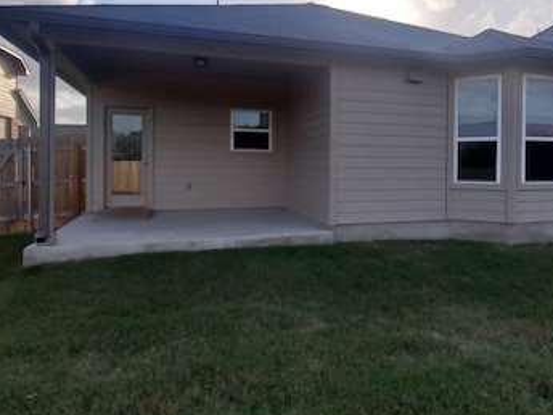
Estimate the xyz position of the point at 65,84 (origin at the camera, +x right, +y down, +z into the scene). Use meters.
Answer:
(-4.15, -2.49, 9.05)

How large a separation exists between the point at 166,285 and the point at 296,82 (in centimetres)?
509

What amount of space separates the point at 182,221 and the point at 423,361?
5.49m

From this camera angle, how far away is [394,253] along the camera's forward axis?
6259 millimetres

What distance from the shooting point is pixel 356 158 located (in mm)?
6809

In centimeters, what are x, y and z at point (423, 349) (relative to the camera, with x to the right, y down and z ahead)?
(117, 111, 344)

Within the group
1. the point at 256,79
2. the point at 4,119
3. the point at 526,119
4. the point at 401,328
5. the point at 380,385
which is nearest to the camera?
the point at 380,385

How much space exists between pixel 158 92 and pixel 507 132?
6.52 metres

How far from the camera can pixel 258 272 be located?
5.45 metres

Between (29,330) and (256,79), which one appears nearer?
(29,330)

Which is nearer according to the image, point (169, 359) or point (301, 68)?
point (169, 359)

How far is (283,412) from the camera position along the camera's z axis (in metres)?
2.66

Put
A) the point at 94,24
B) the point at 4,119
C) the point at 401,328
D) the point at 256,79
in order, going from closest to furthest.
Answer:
1. the point at 401,328
2. the point at 94,24
3. the point at 256,79
4. the point at 4,119

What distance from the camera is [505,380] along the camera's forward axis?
2918 mm

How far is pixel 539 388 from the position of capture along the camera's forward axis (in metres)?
2.82

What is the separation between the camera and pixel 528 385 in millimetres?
2851

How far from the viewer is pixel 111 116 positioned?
8.83m

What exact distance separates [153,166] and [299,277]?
4.87 metres

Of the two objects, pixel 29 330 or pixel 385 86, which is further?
pixel 385 86

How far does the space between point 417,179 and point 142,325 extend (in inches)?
193

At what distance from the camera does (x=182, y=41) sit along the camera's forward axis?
5.85 metres

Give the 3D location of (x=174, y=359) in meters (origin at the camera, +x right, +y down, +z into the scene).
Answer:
(-0.73, 1.10, 3.43)

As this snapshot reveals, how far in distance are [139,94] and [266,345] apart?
6.70 metres
